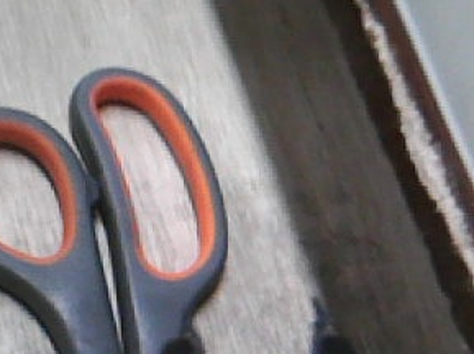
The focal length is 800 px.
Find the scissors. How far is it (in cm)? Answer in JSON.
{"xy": [61, 287], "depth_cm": 19.8}
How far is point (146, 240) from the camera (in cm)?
22.2
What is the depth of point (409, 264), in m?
0.256
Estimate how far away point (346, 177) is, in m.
0.263
